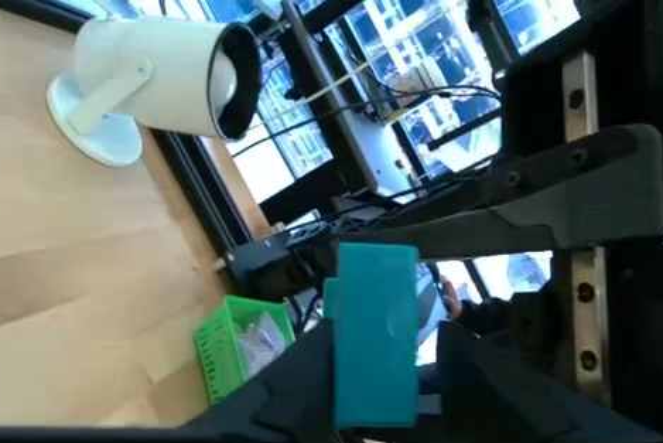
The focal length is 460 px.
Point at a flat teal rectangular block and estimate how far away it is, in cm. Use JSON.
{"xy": [378, 336], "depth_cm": 9.1}
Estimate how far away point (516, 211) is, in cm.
12.0
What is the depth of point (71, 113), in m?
0.435
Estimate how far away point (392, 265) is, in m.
0.093
